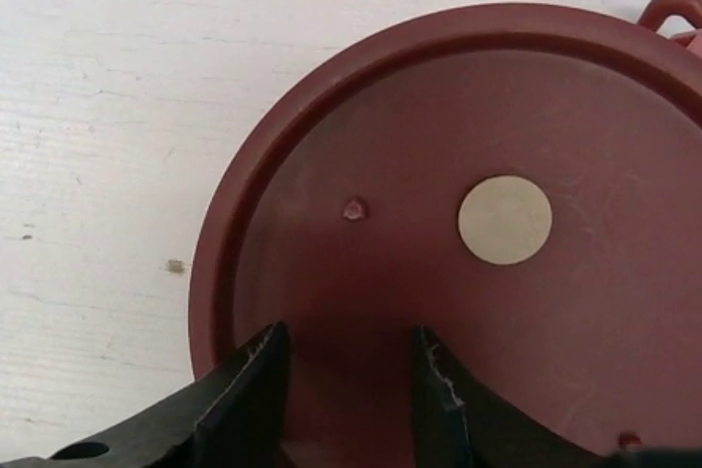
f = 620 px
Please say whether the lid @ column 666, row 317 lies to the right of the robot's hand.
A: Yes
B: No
A: Yes
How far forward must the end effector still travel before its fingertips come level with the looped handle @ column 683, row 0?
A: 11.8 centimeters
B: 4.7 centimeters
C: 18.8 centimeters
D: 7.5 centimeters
D: 7.5 centimeters
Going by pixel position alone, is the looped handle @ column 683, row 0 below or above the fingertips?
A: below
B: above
B: above
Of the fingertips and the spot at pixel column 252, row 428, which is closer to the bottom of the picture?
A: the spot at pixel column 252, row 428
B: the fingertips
A: the spot at pixel column 252, row 428
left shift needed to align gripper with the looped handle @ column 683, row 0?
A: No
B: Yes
A: No
